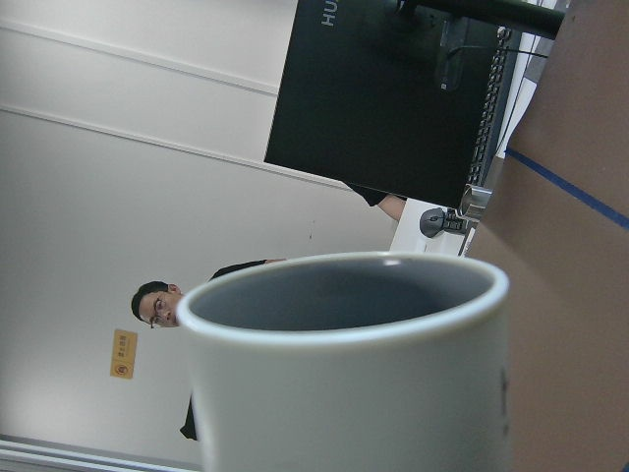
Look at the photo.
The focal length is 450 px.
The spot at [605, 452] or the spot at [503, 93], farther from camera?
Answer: The spot at [503, 93]
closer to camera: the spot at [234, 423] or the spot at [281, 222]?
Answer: The spot at [234, 423]
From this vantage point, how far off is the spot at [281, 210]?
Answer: 275.1 cm
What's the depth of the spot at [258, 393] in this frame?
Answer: 10.1 cm
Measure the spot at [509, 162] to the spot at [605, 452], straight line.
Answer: 39.8 cm
